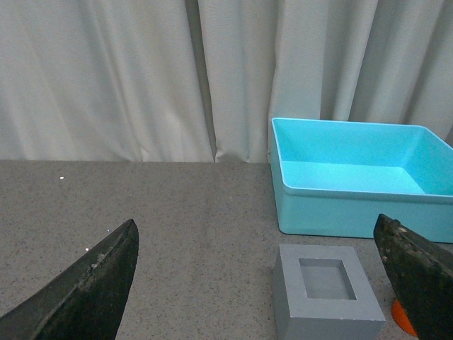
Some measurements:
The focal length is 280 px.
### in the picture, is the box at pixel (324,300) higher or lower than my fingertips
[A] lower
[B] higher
A

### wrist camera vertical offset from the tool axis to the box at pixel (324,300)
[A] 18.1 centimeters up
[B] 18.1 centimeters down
B

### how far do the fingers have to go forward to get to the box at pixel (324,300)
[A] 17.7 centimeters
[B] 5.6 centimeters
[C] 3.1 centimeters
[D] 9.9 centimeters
D

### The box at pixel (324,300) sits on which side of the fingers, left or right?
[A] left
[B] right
B

